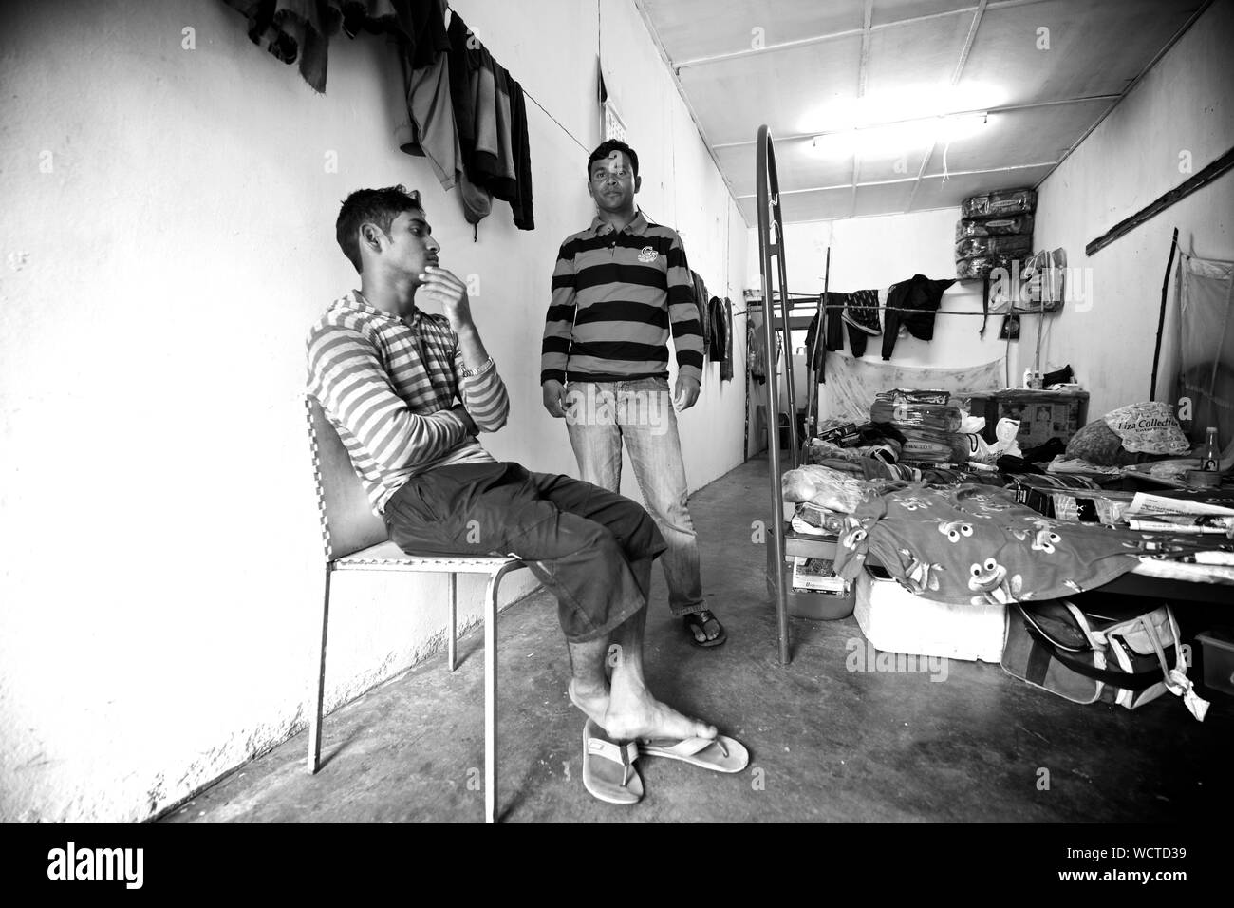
Based on this photo, what's the distance between the patterned blanket at (981, 545) and the duffel bag at (1098, 652)? Report lengths in m. Answer in JSON. -> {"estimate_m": 0.36}
Estimate the distance between the camera and the flip flop at (700, 751). Report lengths in m. Answer in JSON. -> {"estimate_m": 1.44}
How far does the dark trousers at (538, 535) sit from the flip flop at (700, 751)? Report lengths in m. Answer in JSON. -> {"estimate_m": 0.61}
